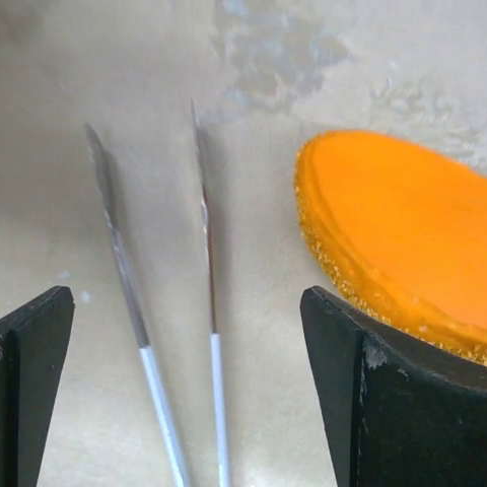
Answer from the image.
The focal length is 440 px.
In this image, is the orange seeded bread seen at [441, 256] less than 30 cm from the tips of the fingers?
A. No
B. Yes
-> B. Yes
